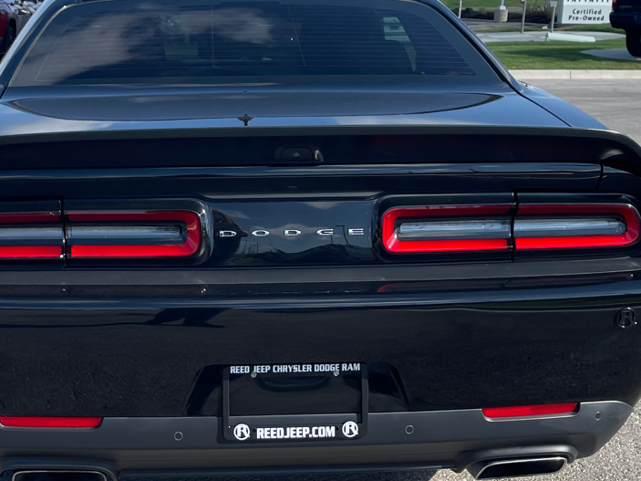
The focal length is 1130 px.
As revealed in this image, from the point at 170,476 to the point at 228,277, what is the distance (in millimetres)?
584

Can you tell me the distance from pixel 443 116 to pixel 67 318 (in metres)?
1.13

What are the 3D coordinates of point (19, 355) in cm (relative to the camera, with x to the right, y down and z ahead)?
(-74, 28, 273)

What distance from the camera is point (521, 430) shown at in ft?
9.83

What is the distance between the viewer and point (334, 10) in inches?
165

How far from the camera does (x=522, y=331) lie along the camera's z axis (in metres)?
2.89

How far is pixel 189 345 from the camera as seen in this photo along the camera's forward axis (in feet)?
8.97

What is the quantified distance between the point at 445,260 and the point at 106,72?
4.94 feet

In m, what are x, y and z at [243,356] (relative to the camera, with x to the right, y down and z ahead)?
(-0.19, 0.28, 2.77)

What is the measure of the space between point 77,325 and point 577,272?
4.19ft

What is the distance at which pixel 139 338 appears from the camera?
2715mm

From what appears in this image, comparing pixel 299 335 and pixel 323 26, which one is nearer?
pixel 299 335

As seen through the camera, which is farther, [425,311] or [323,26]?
[323,26]

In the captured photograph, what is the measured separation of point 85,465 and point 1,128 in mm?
905

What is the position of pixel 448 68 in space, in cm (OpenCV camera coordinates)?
(44, -60, 398)

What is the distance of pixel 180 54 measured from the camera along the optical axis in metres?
3.85

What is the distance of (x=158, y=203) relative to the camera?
272 centimetres

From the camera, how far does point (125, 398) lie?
2.78 meters

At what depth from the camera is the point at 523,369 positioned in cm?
293

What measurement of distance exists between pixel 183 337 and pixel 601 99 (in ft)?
46.4
